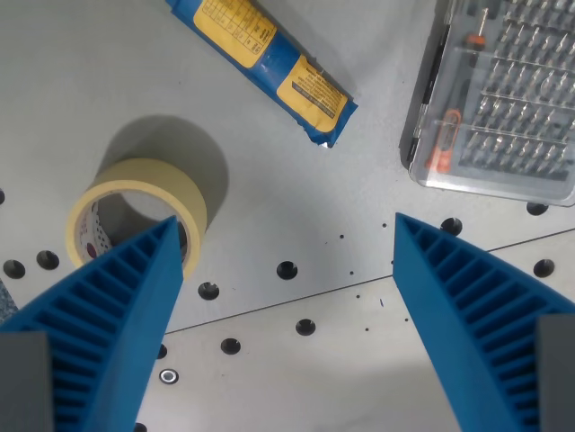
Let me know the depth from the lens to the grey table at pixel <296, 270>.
~46.1cm
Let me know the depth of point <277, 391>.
~51.2cm
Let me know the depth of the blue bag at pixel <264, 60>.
~36.1cm
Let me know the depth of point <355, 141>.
~41.5cm
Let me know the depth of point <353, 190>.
~43.2cm
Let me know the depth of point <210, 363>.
~49.7cm
